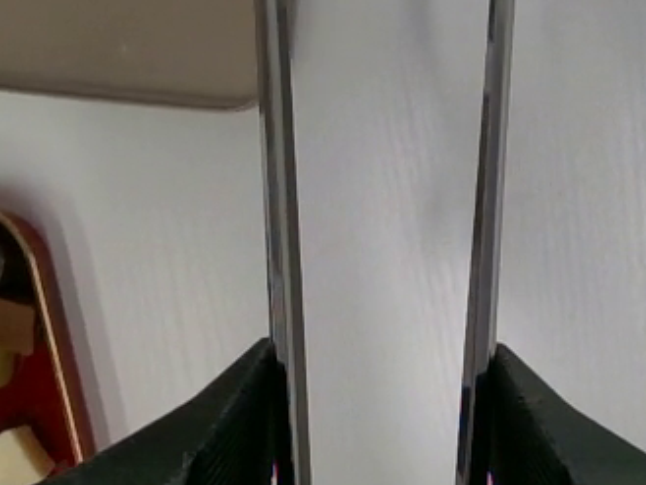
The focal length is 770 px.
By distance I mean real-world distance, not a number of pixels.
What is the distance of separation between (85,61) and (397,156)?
12.6 cm

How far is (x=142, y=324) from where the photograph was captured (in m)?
0.324

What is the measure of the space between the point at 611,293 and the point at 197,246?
0.160 meters

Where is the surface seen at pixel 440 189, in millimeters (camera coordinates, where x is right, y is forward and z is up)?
(44, 281, 19)

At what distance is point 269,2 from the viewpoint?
0.283 meters

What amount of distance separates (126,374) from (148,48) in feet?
0.438

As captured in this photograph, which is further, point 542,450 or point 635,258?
point 635,258

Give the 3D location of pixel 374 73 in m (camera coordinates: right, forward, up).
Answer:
(0.019, 0.279, 0.061)

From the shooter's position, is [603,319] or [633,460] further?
[603,319]

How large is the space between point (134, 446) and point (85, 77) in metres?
0.242

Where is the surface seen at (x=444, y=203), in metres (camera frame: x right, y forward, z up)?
(0.045, 0.282, 0.014)

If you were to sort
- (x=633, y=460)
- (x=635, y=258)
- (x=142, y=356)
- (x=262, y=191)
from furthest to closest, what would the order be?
1. (x=142, y=356)
2. (x=262, y=191)
3. (x=635, y=258)
4. (x=633, y=460)

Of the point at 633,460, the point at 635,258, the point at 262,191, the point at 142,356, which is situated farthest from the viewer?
the point at 142,356

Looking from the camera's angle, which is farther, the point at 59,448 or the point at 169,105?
the point at 59,448

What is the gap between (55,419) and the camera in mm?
340

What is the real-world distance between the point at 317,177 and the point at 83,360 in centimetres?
13.0

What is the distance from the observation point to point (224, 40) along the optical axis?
290 millimetres

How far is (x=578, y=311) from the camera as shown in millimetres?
276

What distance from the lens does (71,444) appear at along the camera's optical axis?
1.109ft

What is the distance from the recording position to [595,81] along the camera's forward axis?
26.0cm

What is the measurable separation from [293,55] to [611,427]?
18.3 cm

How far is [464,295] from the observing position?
0.286 m

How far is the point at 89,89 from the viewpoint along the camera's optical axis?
308 mm
